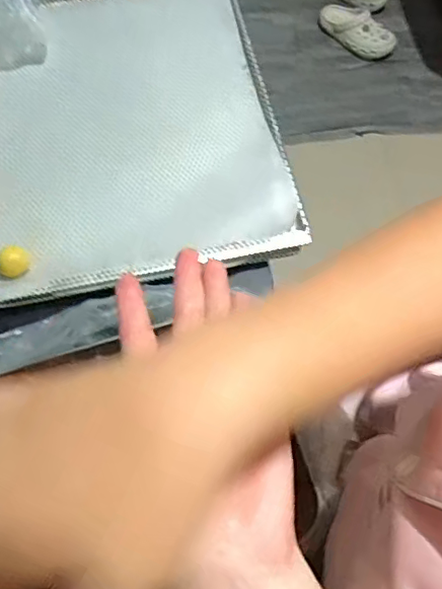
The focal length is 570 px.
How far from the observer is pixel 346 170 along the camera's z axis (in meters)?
1.638

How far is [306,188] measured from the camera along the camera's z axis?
65.02 inches

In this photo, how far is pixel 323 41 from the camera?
1.752 metres

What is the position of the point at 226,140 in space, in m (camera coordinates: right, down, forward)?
(0.006, -0.164, 0.594)

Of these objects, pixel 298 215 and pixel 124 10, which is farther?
pixel 124 10

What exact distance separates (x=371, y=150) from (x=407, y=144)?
10.0 cm

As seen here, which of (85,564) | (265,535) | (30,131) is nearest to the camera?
(85,564)

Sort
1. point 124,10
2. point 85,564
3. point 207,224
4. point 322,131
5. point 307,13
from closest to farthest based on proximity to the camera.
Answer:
point 85,564 → point 207,224 → point 124,10 → point 322,131 → point 307,13

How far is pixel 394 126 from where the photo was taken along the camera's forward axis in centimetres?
160.9

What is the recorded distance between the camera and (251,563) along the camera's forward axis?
235 mm

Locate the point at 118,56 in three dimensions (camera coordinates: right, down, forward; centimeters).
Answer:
(-12.1, -28.0, 64.9)

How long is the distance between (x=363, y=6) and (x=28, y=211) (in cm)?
159.7

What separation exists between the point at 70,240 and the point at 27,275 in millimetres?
53

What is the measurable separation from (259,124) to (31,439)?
458 mm

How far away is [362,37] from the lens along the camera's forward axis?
67.31 inches

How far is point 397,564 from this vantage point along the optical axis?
0.765 feet

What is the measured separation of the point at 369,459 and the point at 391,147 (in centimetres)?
135.0

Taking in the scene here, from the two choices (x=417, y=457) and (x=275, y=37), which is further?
(x=275, y=37)

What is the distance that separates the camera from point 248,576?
0.233 metres

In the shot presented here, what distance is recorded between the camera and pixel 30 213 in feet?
1.832

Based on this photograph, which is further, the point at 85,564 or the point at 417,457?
the point at 417,457

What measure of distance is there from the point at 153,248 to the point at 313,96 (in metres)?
1.321

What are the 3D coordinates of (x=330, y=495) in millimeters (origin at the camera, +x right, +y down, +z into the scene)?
(83, 152, 440)
